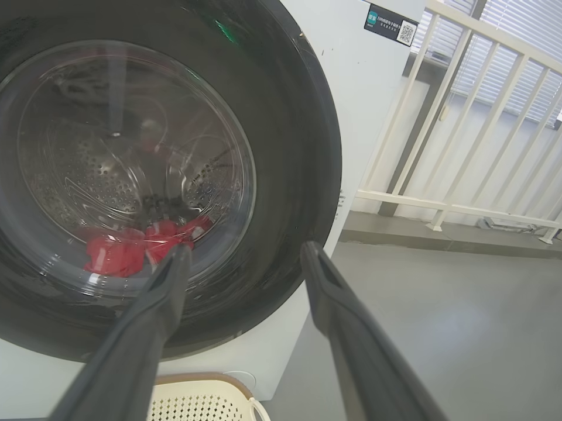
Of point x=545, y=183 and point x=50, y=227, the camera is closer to point x=50, y=227.
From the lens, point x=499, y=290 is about 144.2 centimetres away.
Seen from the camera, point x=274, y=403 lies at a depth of 60.1 centimetres.
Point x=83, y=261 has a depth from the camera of 36.0 centimetres.
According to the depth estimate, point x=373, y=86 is 35.2 centimetres from the camera.
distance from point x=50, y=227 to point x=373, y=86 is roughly 46.6 centimetres
